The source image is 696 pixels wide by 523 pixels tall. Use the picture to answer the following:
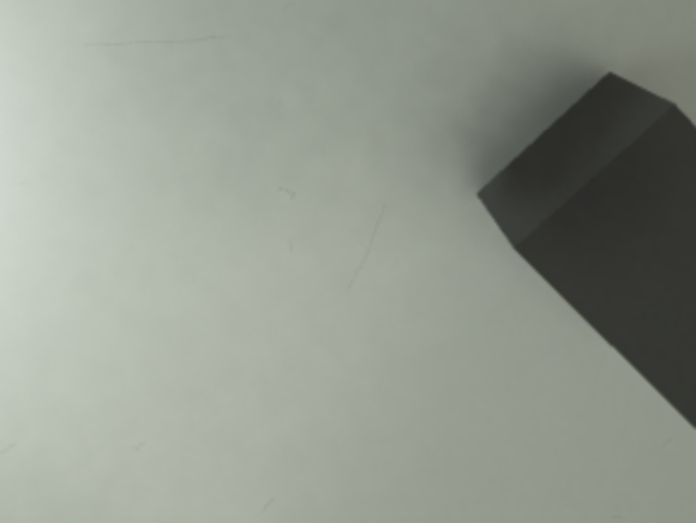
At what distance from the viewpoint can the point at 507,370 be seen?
7.85 inches

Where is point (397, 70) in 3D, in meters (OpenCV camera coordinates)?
(0.009, -0.034, 0.178)

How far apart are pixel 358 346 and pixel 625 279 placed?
0.056m

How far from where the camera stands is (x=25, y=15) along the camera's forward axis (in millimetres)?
169

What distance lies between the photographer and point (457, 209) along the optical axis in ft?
0.615

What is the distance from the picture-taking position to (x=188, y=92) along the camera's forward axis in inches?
6.94

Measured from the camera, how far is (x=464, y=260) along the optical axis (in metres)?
0.191

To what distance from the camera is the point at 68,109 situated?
0.176 meters

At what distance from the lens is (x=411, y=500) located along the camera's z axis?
8.19 inches

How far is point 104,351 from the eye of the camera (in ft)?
0.631

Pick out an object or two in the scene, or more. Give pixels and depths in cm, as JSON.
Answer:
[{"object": "block", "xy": [661, 245], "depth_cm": 15.9}]

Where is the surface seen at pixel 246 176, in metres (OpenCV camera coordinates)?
(-0.019, -0.016, 0.182)
